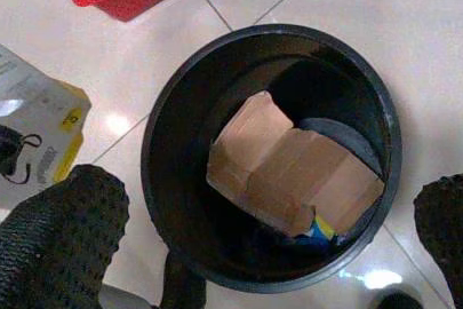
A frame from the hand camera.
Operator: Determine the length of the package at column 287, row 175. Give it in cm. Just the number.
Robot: 20.4
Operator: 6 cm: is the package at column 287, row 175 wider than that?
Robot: yes
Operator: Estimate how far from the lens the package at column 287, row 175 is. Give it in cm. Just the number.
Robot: 59.8
